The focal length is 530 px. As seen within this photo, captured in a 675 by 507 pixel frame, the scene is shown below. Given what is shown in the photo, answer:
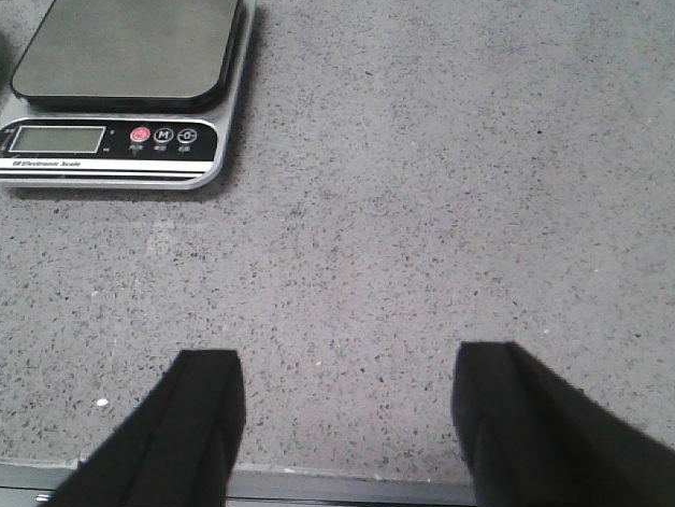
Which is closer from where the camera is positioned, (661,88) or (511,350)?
(511,350)

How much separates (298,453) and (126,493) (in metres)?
0.186

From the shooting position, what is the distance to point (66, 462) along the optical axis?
9.71 inches

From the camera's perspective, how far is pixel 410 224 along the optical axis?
1.022 feet

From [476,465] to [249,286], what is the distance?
0.212m

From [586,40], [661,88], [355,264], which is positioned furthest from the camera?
[586,40]

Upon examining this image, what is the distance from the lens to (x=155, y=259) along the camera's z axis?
0.303 m

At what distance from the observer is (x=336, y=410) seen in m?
0.255

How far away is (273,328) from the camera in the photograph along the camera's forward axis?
0.914ft

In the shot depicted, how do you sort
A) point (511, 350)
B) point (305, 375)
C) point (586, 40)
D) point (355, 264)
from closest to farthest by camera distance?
point (511, 350) < point (305, 375) < point (355, 264) < point (586, 40)

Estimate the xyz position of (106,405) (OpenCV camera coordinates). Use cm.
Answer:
(-11.1, 7.3, 26.0)

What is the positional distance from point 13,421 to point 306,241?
0.170m

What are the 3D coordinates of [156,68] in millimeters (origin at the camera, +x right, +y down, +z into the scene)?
(-116, -118, 338)

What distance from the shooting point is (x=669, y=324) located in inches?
10.79

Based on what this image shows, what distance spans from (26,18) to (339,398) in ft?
1.320

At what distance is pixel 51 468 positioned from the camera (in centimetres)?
24.6

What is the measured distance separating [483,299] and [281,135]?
6.68 inches

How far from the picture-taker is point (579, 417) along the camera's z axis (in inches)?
3.13

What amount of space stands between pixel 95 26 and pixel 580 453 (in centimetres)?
39.5

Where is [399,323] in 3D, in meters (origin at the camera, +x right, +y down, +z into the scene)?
(0.032, 0.037, 0.278)

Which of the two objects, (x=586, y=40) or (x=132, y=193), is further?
(x=586, y=40)

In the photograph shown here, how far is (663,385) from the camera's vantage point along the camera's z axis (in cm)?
25.7

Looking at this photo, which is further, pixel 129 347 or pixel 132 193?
pixel 132 193
